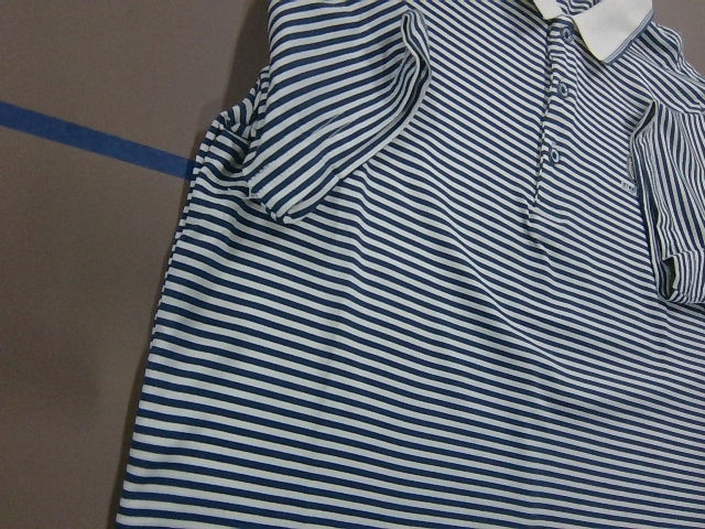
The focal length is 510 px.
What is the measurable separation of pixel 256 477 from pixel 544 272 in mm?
219

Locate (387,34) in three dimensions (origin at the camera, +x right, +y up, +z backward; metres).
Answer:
(0.019, 0.130, -0.285)

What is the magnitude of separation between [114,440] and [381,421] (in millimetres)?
123

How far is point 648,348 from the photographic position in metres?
0.373

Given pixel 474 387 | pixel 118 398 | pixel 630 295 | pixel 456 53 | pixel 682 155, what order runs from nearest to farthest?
1. pixel 118 398
2. pixel 474 387
3. pixel 456 53
4. pixel 630 295
5. pixel 682 155

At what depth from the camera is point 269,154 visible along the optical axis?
0.233 metres

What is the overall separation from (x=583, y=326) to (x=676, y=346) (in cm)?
10.7

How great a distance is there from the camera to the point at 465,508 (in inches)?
10.79

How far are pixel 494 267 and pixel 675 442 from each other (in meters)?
0.203

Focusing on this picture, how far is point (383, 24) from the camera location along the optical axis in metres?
0.286

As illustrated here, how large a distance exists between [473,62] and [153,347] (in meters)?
0.260

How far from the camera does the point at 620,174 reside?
39.1 centimetres

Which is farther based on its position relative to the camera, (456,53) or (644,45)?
(644,45)

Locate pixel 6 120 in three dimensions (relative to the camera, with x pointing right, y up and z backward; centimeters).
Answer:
(-13.8, 5.9, -20.3)

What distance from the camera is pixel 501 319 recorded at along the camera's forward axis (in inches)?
11.99

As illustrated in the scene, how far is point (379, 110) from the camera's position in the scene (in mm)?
280

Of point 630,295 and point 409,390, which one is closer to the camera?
point 409,390

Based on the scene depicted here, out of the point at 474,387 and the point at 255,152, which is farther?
the point at 474,387

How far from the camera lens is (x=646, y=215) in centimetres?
39.6

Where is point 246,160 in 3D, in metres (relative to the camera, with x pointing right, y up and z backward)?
(-0.049, 0.049, -0.233)

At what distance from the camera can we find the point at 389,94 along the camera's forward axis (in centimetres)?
28.4

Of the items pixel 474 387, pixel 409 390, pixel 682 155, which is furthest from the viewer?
pixel 682 155

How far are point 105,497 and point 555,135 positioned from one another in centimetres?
33.6
